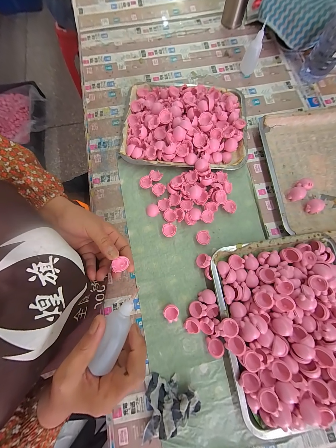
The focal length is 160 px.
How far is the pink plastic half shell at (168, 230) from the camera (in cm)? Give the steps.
Edge pixels: (161, 230), (176, 230)
True span ≈ 3.2 cm
Span in pixels = 176 - 161 = 15 px
Distance = focal length × true span / span in pixels = 160 × 3.2 / 15 = 34.1 cm
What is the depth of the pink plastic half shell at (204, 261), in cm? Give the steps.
Edge pixels: (195, 261), (210, 261)
True span ≈ 3.1 cm
Span in pixels = 210 - 195 = 15 px
Distance = focal length × true span / span in pixels = 160 × 3.1 / 15 = 33.1 cm
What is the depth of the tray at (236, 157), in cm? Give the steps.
Edge pixels: (123, 123), (246, 131)
True span ≈ 30.2 cm
Span in pixels = √((246 - 123)² + (131 - 123)²) = 123 px
Distance = focal length × true span / span in pixels = 160 × 30.2 / 123 = 39.3 cm
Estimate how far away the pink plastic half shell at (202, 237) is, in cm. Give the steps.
Edge pixels: (203, 230), (203, 245)
True span ≈ 3.3 cm
Span in pixels = 245 - 230 = 15 px
Distance = focal length × true span / span in pixels = 160 × 3.3 / 15 = 35.2 cm
